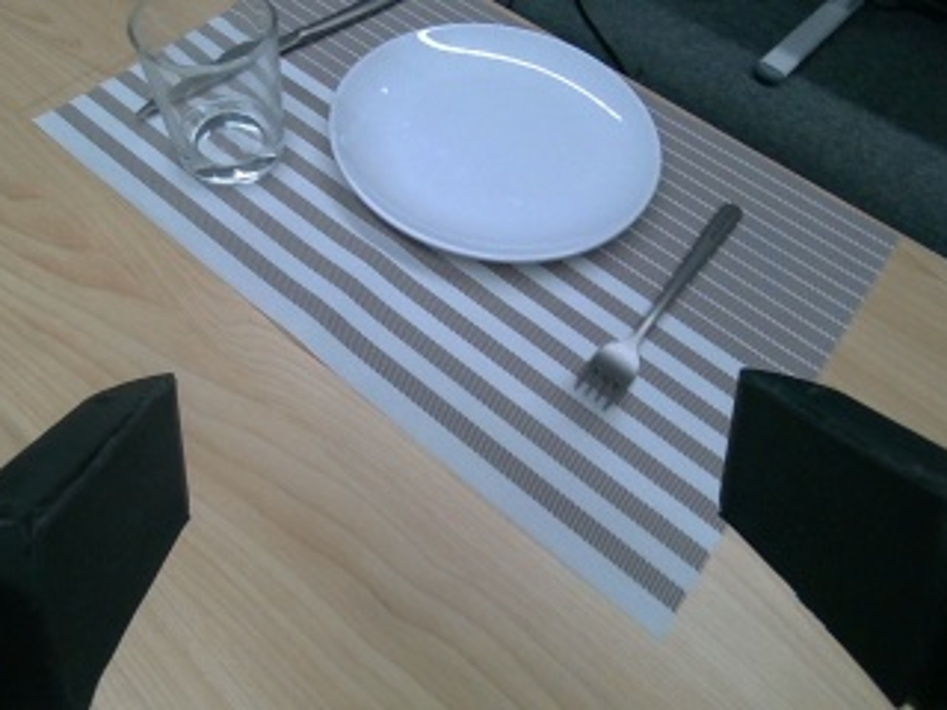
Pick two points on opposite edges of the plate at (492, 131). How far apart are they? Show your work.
True size ≈ 20.0 cm
Edges: (332, 143), (658, 143)
Size in the image = 658 − 332 = 326 px
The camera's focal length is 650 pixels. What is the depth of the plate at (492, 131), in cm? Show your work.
Distance = focal length × true size ÷ size in the image = 650 × 20.0 ÷ 326 = 39.9 cm
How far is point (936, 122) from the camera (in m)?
1.47
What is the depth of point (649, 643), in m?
0.27
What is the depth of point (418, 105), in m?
0.42
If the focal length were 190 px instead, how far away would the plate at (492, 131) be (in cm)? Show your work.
Distance = focal length × true size ÷ size in the image = 190 × 20.0 ÷ 326 = 11.7 cm
